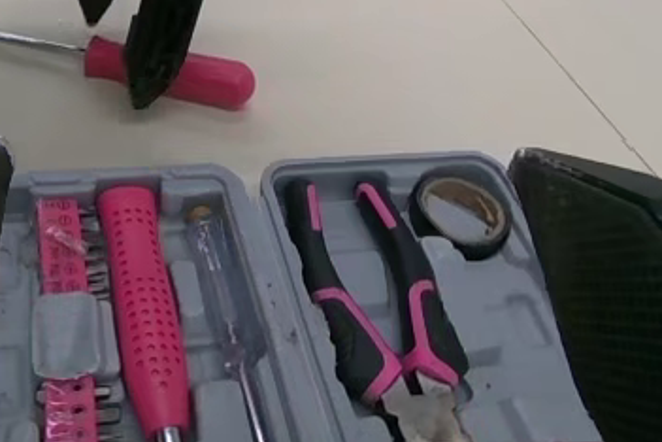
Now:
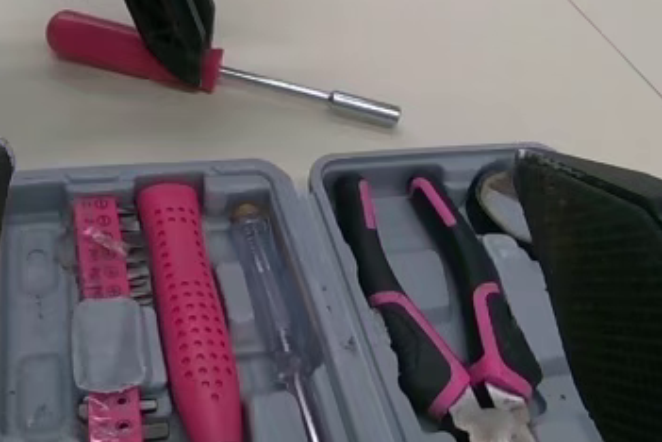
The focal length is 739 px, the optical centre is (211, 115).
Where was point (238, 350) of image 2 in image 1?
[189, 342]
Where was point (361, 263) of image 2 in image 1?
[305, 262]
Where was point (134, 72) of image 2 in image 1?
[99, 81]
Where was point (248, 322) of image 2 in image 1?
[198, 316]
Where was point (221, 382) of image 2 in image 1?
[170, 371]
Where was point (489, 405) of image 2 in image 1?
[418, 392]
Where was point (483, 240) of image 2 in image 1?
[422, 242]
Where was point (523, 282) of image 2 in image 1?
[456, 281]
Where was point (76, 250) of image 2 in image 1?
[38, 248]
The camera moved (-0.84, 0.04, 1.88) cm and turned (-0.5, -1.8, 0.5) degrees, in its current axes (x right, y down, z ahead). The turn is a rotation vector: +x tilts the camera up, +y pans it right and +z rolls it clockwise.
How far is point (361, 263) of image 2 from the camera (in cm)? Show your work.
In image 1: (305, 262)
Lens distortion: small
Without the rotation = (305, 262) rotated by (0.5, 1.8, -0.5) degrees = (330, 255)
Disparity in x = 330 − 361 = -31 px
Pixels from centre = 330 − 211 = 119 px
Depth = (focal length × move right − pixels from centre × move ahead) ÷ disparity = (739 × (-0.84) − 119 × 1.88) ÷ (-31) = (-620.76 − 223.72) ÷ (-31) = -844.48 ÷ (-31) = 27.2 cm
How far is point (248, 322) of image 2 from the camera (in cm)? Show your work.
In image 1: (198, 316)
Lens distortion: small
Without the rotation = (198, 316) rotated by (0.5, 1.8, -0.5) degrees = (223, 309)
Disparity in x = 223 − 248 = -25 px
Pixels from centre = 223 − 211 = 12 px
Depth = (focal length × move right − pixels from centre × move ahead) ÷ disparity = (739 × (-0.84) − 12 × 1.88) ÷ (-25) = (-620.76 − 22.56) ÷ (-25) = -643.32 ÷ (-25) = 25.7 cm
